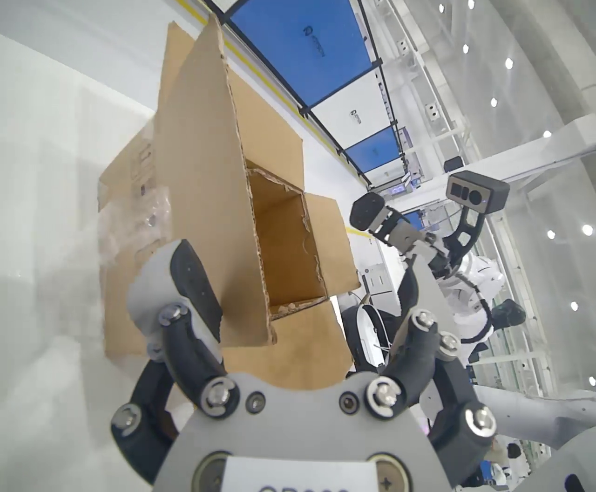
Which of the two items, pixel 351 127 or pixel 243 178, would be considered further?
pixel 351 127

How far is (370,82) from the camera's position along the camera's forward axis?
2661mm

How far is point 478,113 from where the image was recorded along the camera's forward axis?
5234mm

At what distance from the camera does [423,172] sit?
591.2 cm

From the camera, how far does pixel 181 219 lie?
0.551 feet

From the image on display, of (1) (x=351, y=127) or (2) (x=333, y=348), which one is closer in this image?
(2) (x=333, y=348)

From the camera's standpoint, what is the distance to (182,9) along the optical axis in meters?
1.466

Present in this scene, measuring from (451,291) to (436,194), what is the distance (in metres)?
5.929

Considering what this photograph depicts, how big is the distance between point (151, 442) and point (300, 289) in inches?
17.03

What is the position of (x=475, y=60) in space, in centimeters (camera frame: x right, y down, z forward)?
(425.3, -459.4, 502.1)

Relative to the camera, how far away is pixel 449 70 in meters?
5.394

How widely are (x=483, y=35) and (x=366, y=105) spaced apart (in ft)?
15.296

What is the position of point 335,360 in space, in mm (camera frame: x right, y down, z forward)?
(55, 195, 375)

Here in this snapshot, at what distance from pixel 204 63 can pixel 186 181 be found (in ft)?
0.297

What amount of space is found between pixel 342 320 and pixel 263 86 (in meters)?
2.450

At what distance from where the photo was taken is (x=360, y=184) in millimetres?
4833

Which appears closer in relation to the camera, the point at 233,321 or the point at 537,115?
the point at 233,321

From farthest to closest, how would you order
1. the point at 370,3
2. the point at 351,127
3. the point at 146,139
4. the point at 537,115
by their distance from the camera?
the point at 370,3 → the point at 537,115 → the point at 351,127 → the point at 146,139

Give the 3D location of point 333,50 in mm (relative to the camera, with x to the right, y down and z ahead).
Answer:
(308, -2033, 2215)

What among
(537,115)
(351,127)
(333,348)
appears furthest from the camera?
(537,115)

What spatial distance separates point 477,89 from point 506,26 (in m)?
1.442

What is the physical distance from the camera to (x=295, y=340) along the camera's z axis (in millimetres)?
312

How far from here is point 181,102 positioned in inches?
7.08
